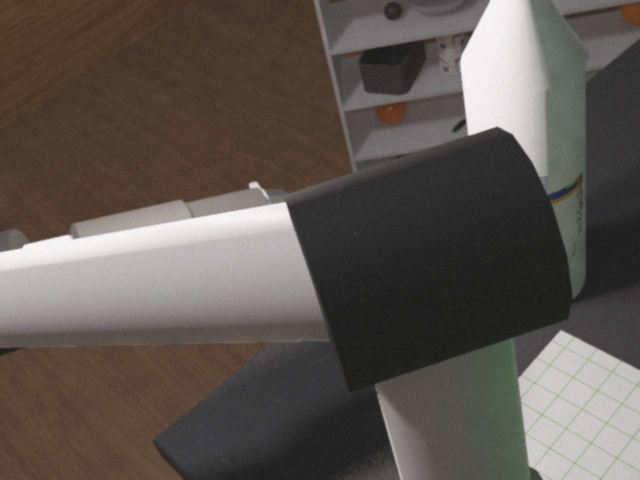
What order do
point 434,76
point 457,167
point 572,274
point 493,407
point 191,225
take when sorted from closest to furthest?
point 457,167, point 493,407, point 191,225, point 572,274, point 434,76

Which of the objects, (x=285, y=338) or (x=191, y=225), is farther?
(x=191, y=225)

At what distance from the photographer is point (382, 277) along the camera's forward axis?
0.298 meters

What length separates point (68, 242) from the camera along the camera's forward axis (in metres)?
0.495

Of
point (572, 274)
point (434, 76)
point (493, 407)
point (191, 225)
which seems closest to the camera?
point (493, 407)

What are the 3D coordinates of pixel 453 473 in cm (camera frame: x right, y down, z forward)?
(5.4, 9.4, 37.2)

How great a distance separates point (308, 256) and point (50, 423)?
1.872 metres

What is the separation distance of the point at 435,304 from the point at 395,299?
1.3cm

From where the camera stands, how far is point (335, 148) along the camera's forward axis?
99.04 inches

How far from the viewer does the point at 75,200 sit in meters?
2.583

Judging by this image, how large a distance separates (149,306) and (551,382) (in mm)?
430

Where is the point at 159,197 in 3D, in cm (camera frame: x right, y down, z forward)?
(-43.9, -11.6, 251.8)

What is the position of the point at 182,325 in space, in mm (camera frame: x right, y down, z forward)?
(-60, 37, 402)

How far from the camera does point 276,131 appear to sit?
2624mm

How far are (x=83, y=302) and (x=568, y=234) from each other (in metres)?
0.430

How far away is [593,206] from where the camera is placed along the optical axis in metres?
0.869

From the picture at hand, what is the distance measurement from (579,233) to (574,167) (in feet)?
0.251

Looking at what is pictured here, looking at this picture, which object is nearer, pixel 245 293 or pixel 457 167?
pixel 457 167

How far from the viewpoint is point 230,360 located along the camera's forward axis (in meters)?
2.056

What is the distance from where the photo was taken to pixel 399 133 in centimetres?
224.5

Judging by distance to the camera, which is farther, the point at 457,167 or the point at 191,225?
the point at 191,225

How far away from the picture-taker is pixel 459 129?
2.204m

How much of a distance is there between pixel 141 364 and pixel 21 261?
1.637 meters
